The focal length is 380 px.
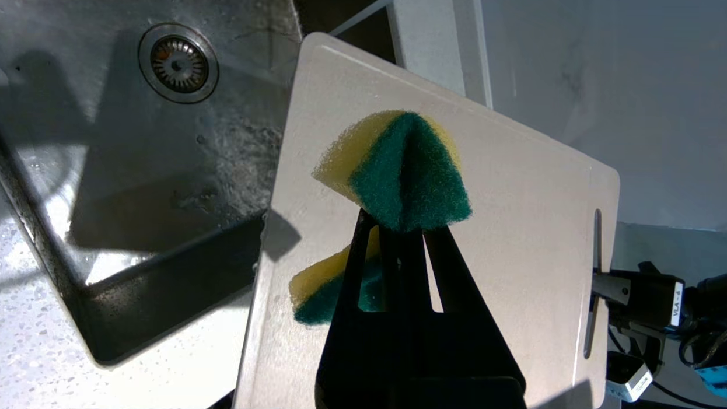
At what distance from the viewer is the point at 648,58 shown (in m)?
0.526

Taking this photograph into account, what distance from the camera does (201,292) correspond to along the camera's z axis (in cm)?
45.8

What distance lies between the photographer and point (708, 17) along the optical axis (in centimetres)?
47.8

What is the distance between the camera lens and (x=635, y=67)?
0.538m

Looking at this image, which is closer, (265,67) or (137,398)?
(137,398)

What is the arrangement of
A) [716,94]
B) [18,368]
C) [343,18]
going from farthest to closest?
[343,18] → [716,94] → [18,368]

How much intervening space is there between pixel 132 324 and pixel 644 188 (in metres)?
0.713

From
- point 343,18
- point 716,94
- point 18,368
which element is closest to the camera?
point 18,368

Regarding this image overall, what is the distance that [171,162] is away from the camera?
0.571m

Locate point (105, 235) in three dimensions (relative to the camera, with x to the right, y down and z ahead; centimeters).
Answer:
(-35.1, 4.2, 51.5)

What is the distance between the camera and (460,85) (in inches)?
26.58

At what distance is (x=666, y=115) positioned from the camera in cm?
53.0

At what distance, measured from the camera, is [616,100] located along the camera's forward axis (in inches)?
22.16

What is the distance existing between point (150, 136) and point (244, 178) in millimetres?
155

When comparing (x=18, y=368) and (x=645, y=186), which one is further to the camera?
(x=645, y=186)

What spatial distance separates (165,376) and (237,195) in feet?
1.067

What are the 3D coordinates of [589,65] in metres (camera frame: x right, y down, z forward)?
(0.340, -0.210, 0.572)

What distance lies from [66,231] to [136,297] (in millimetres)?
128

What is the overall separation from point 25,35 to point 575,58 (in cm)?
73.3

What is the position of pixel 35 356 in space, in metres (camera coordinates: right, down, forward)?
(-0.266, 0.124, 0.305)

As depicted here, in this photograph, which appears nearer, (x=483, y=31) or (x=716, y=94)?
(x=716, y=94)

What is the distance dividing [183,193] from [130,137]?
0.342ft

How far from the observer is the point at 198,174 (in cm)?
59.8
